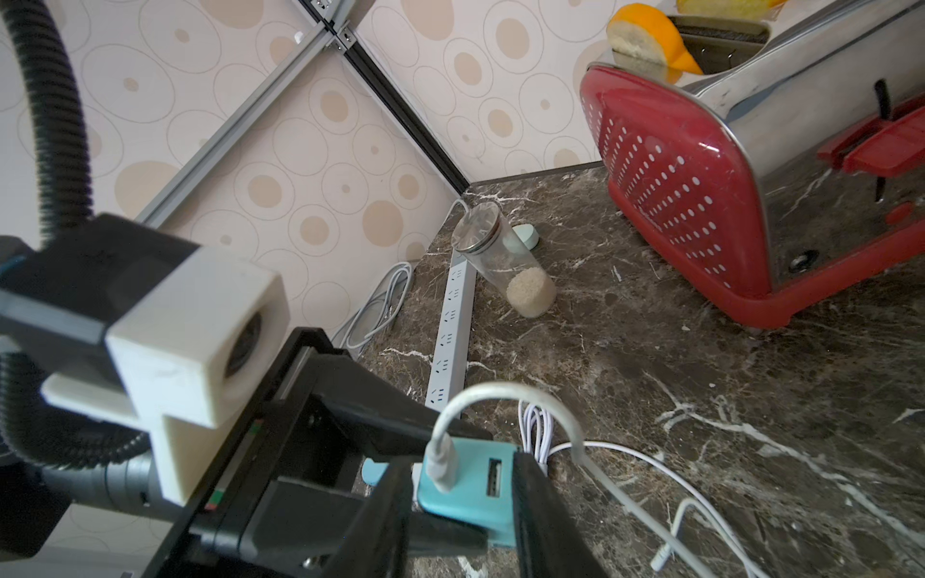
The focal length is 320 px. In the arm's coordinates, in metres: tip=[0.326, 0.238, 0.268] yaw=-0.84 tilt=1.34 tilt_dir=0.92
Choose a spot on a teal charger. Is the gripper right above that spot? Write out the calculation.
Teal charger: pixel (477, 502)
Spot straight below the gripper: below the picture
Error right in the picture ≈ -0.013 m
Error up in the picture ≈ 0.000 m
Picture right, in the arm's axes = (cos(yaw), sin(yaw)) = (cos(-0.84), sin(-0.84)) = (0.667, -0.745)
Picture up, in the arm's axes = (-sin(yaw), cos(yaw)) = (0.745, 0.667)
Move = error right × picture right + error up × picture up = -0.013 × (0.667, -0.745) + 0.000 × (0.745, 0.667) = (-0.009, 0.010) m
Target = tip + move = (0.326, 0.238) + (-0.009, 0.010) = (0.317, 0.248) m
Distance to move = √((-0.009)² + 0.010²) = 0.013 m
Lined up (within 0.02 m)? 0.013 < 0.02, so yes
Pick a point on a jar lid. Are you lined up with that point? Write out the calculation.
Jar lid: pixel (477, 227)
Spot straight below the gripper: below the picture
Error right in the picture ≈ -0.056 m
Error up in the picture ≈ 0.282 m
Picture right, in the arm's axes = (cos(yaw), sin(yaw)) = (cos(-0.84), sin(-0.84)) = (0.667, -0.745)
Picture up, in the arm's axes = (-sin(yaw), cos(yaw)) = (0.745, 0.667)
Move = error right × picture right + error up × picture up = -0.056 × (0.667, -0.745) + 0.282 × (0.745, 0.667) = (0.173, 0.230) m
Target = tip + move = (0.326, 0.238) + (0.173, 0.230) = (0.499, 0.468) m
Distance to move = √(0.173² + 0.230²) = 0.288 m
Lined up (within 0.02 m)? 0.288 ≥ 0.02, so no
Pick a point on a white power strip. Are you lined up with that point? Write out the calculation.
White power strip: pixel (451, 350)
Spot straight below the gripper: below the picture
Error right in the picture ≈ -0.195 m
Error up in the picture ≈ 0.254 m
Picture right, in the arm's axes = (cos(yaw), sin(yaw)) = (cos(-0.84), sin(-0.84)) = (0.667, -0.745)
Picture up, in the arm's axes = (-sin(yaw), cos(yaw)) = (0.745, 0.667)
Move = error right × picture right + error up × picture up = -0.195 × (0.667, -0.745) + 0.254 × (0.745, 0.667) = (0.059, 0.315) m
Target = tip + move = (0.326, 0.238) + (0.059, 0.315) = (0.385, 0.553) m
Distance to move = √(0.059² + 0.315²) = 0.320 m
Lined up (within 0.02 m)? 0.320 ≥ 0.02, so no
